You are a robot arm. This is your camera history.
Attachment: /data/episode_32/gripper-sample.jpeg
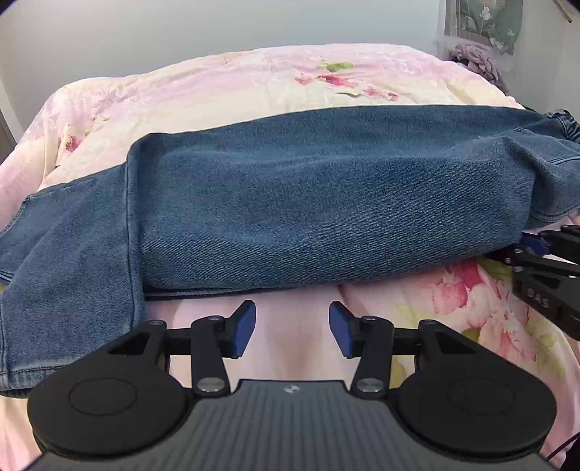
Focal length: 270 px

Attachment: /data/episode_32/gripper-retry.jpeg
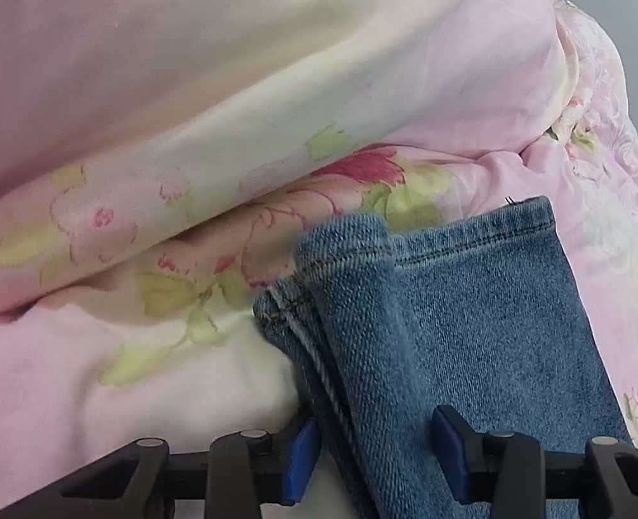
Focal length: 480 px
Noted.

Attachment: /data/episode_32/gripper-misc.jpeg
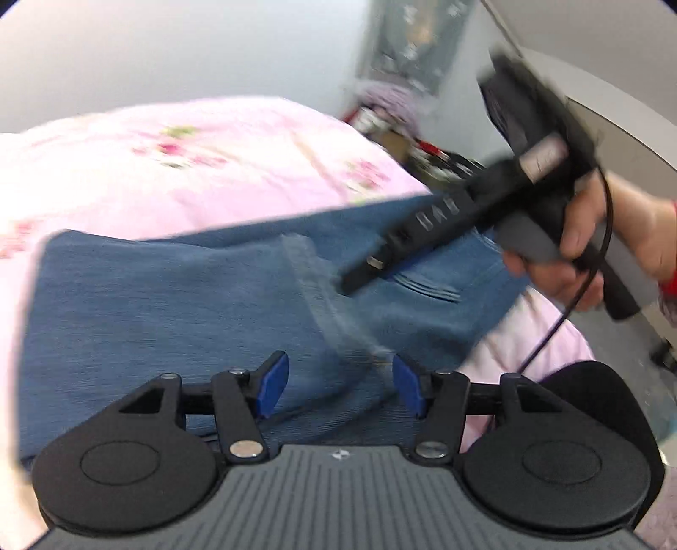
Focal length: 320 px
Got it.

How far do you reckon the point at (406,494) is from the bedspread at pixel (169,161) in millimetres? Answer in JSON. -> {"estimate_mm": 555}
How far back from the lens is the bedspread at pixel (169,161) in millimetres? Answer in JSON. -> {"estimate_mm": 446}
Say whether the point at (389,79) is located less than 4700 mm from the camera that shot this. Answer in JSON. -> {"estimate": true}
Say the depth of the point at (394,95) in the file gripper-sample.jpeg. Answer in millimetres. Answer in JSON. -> {"estimate_mm": 369}
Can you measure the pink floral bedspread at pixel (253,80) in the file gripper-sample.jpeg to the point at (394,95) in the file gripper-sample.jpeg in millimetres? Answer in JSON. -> {"estimate_mm": 259}
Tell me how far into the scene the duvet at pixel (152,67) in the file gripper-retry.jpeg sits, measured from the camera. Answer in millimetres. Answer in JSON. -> {"estimate_mm": 117}
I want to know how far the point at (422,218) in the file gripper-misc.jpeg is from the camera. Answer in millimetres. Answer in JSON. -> {"estimate_mm": 162}
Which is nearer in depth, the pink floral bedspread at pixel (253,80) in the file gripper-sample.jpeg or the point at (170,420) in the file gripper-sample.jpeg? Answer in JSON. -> {"estimate": "point at (170,420) in the file gripper-sample.jpeg"}
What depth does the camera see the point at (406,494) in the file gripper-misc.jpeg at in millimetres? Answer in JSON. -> {"estimate_mm": 47}
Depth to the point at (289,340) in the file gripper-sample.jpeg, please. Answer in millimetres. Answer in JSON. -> {"estimate_mm": 157}
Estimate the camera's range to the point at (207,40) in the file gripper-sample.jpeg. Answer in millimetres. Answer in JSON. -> {"estimate_mm": 1245}
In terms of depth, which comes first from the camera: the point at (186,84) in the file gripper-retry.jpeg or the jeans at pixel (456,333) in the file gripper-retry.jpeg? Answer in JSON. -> {"estimate": "point at (186,84) in the file gripper-retry.jpeg"}
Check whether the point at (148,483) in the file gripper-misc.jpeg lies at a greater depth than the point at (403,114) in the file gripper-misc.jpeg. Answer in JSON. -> {"estimate": false}
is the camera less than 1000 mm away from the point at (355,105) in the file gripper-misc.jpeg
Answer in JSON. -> {"estimate": false}
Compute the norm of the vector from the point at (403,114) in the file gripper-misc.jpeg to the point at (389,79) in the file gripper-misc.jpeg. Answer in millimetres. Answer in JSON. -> {"estimate_mm": 455}
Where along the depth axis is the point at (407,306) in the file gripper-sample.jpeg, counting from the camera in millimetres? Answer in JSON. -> {"estimate_mm": 163}
